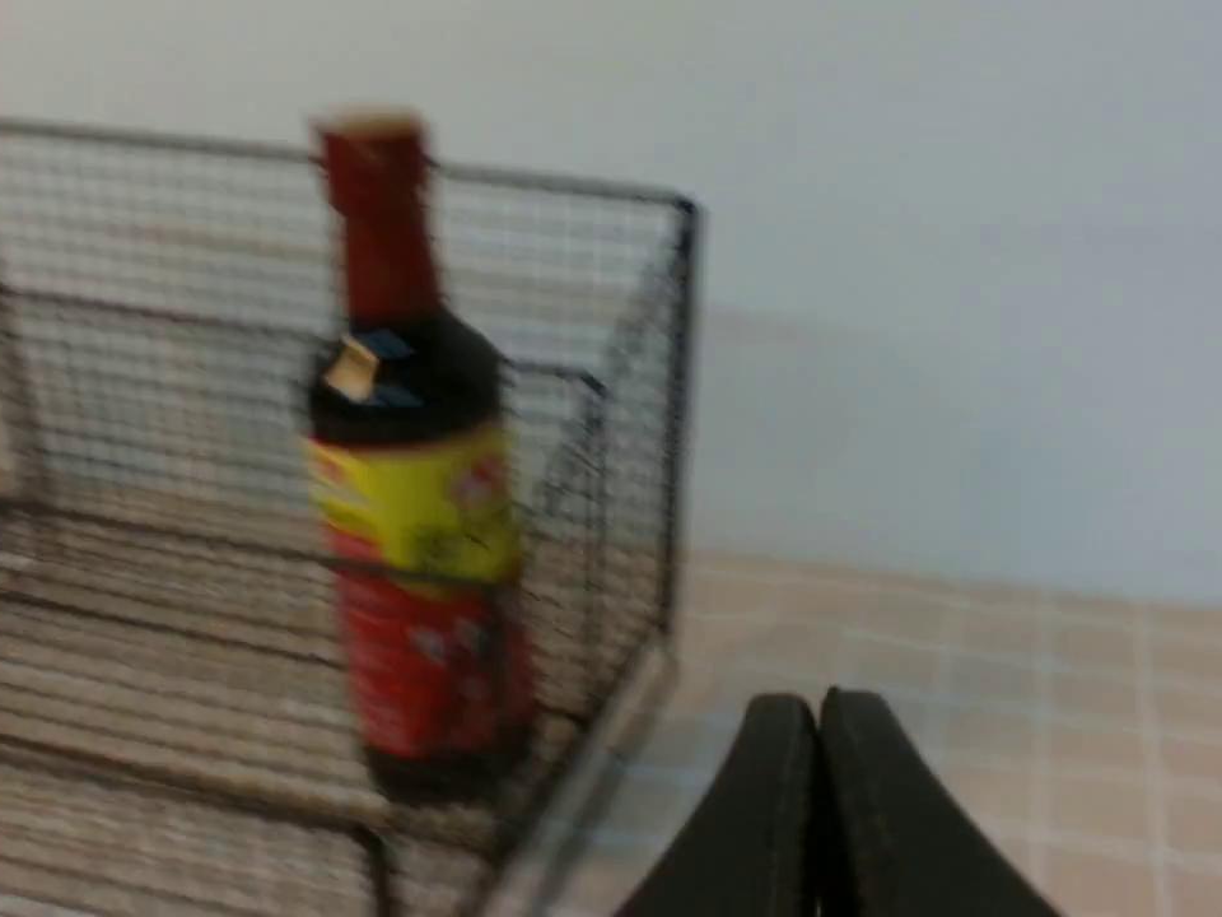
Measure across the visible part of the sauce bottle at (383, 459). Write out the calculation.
True span ≈ 6.1 cm
Endpoints: (310, 467), (506, 447)
Apparent span = sqrt((506 - 310)^2 + (467 - 447)^2) = 197 px
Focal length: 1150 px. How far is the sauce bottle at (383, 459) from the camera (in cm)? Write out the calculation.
Depth = focal length * true span / apparent span = 1150 * 6.1 / 197 = 35.6 cm
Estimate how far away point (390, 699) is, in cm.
41.7
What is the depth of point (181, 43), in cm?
58.7
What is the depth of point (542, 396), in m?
0.64
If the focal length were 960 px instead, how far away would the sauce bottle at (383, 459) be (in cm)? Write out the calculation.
Depth = focal length * true span / apparent span = 960 * 6.1 / 197 = 29.7 cm
